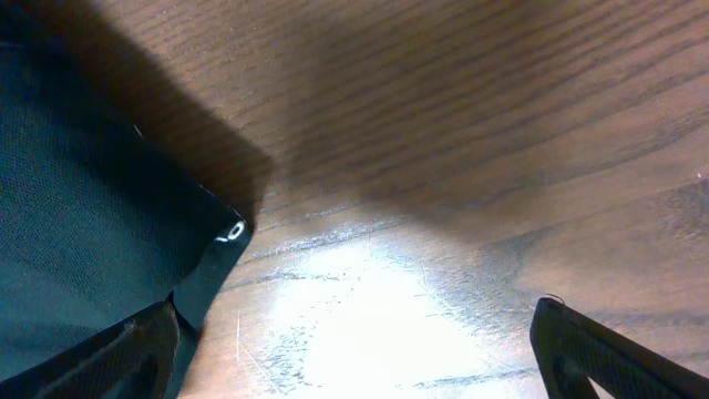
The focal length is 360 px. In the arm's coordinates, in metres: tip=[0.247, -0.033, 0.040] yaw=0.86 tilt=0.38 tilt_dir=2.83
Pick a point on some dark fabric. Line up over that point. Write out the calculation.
Dark fabric: at (112, 223)
Where the gripper would land: (371, 274)
Gap right in the image ≈ -0.088 m
Gap up in the image ≈ 0.024 m
Image right, in the arm's axes = (cos(yaw), sin(yaw)) = (cos(0.86), sin(0.86)) = (0.652, 0.758)
Image up, in the arm's axes = (-sin(yaw), cos(yaw)) = (-0.758, 0.652)
Move = gap right * image right + gap up * image up = -0.088 * (0.652, 0.758) + 0.024 * (-0.758, 0.652) = (-0.076, -0.051) m
Goal = tip + move = (0.247, -0.033) + (-0.076, -0.051) = (0.171, -0.084) m
Distance to move = sqrt((-0.076)^2 + (-0.051)^2) = 0.092 m
Lined up before the move (within 0.02 m)? 0.092 >= 0.02, so no
